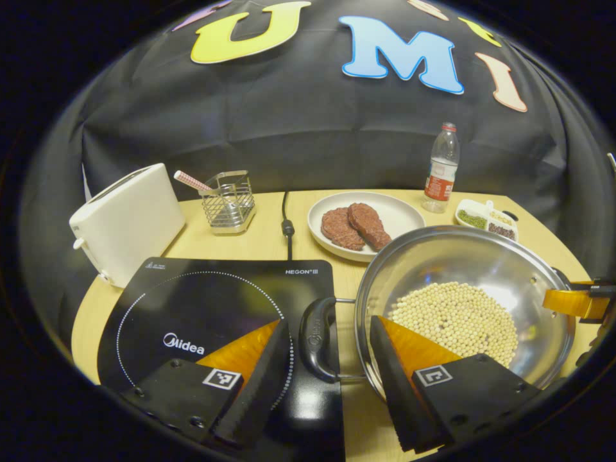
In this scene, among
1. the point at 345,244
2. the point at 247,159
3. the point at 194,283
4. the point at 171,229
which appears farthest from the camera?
the point at 247,159

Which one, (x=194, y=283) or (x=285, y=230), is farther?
(x=285, y=230)

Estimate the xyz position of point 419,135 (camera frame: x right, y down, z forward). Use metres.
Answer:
(0.296, -0.297, 0.439)

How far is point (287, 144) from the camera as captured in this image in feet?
1.538

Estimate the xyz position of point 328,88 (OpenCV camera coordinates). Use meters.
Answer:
(0.039, -0.394, 0.383)

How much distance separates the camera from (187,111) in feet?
1.259

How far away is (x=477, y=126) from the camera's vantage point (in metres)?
0.382

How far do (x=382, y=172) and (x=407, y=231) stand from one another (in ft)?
0.812

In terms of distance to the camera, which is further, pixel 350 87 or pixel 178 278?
pixel 350 87

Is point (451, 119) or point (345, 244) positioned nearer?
point (345, 244)

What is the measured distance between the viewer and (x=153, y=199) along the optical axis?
11.83 inches

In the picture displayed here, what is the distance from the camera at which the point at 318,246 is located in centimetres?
34.5

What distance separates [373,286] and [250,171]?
0.463 meters

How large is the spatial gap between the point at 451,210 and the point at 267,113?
0.523 metres

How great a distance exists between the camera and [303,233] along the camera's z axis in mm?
377

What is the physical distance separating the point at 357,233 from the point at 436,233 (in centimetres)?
14.9

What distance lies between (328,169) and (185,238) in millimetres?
393

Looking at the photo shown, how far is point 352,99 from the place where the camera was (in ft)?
1.306

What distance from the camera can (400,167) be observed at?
0.498 metres

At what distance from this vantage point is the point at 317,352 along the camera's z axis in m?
0.116

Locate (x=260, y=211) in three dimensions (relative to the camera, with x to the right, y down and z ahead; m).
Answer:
(-0.108, -0.051, 0.460)

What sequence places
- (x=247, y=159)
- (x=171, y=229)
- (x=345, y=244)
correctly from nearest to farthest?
1. (x=345, y=244)
2. (x=171, y=229)
3. (x=247, y=159)

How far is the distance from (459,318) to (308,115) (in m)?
0.533
